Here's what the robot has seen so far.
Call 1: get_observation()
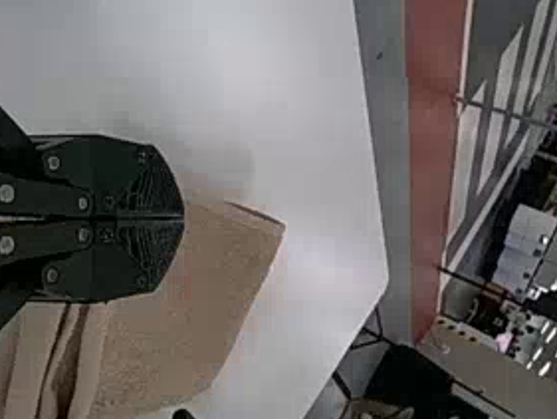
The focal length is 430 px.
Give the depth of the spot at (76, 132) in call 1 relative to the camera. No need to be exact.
Depth: 267 millimetres.
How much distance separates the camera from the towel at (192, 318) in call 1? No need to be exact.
The towel at (192, 318) in call 1 sits about 340 millimetres away.
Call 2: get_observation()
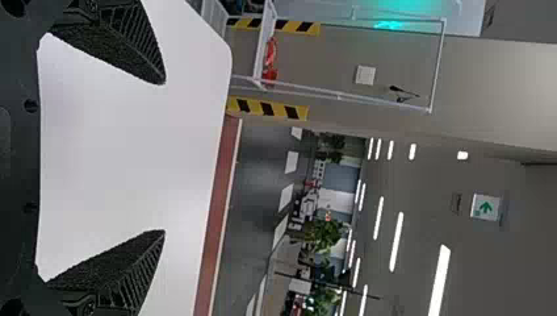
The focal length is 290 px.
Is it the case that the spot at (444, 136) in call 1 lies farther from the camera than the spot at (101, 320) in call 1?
yes
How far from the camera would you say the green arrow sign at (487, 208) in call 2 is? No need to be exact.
The depth is 2726 millimetres.
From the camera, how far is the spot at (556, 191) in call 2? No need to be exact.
About 2158 millimetres.
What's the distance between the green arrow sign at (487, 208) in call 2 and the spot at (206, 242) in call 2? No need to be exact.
2727 millimetres or so.
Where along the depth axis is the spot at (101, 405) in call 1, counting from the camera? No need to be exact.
Its depth is about 295 millimetres.
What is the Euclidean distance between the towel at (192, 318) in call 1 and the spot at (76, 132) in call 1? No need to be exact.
Looks like 158 millimetres.
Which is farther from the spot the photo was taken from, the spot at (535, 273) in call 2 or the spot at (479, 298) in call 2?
the spot at (479, 298) in call 2
